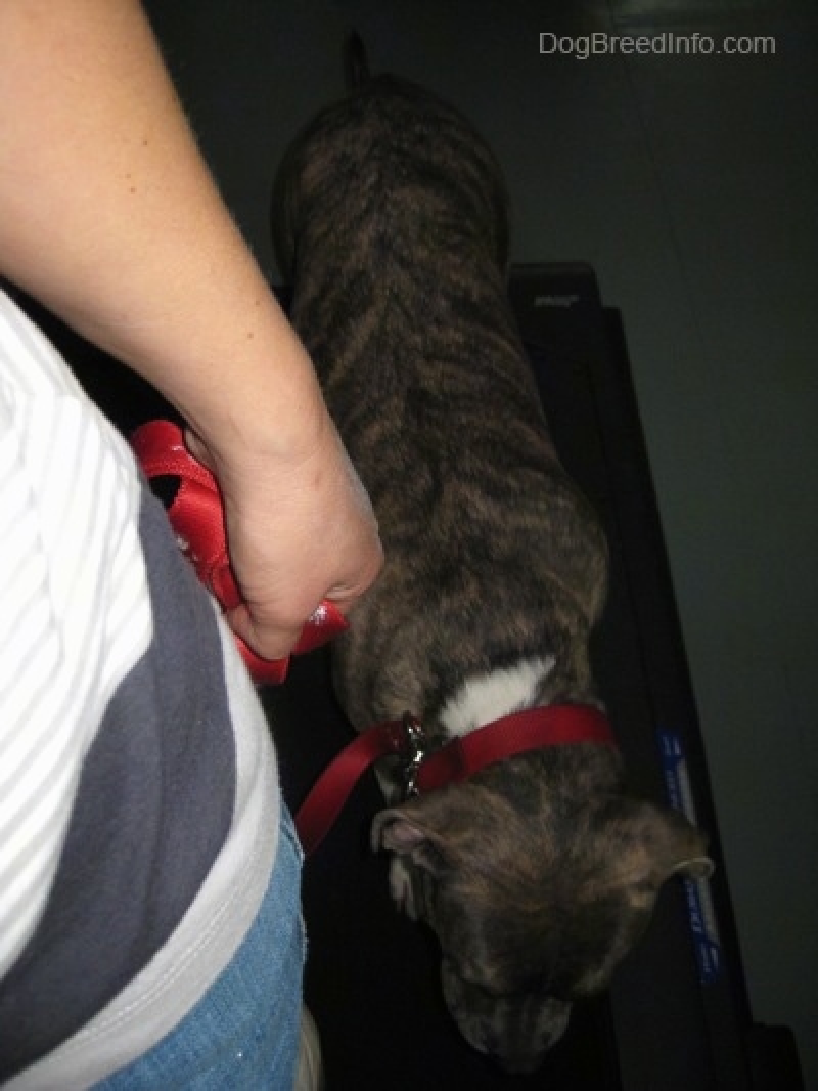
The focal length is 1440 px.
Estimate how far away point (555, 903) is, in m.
0.91
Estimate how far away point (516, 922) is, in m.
0.91
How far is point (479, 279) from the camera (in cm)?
115.1
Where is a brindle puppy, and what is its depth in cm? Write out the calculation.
Location: (465, 570)
Edge pixels: (375, 78), (555, 1036)
Size in pixels = √((555 − 375)² + (1036 − 78)²) = 975 px
True size ≈ 70.3 cm
Distance from the camera = focal length × true size ÷ size in pixels = 1440 × 70.3 ÷ 975 = 103.8 cm
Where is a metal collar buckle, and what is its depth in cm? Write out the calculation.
Location: (412, 752)
Edge pixels: (410, 797), (412, 715)
Size in pixels = √((412 − 410)² + (797 − 715)²) = 82 px
True size ≈ 5.5 cm
Distance from the camera = focal length × true size ÷ size in pixels = 1440 × 5.5 ÷ 82 = 96.6 cm
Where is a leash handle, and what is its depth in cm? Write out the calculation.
Location: (213, 539)
Edge pixels: (142, 426), (295, 653)
Size in pixels = √((295 − 142)² + (653 − 426)²) = 274 px
True size ≈ 14.5 cm
Distance from the camera = focal length × true size ÷ size in pixels = 1440 × 14.5 ÷ 274 = 76.2 cm
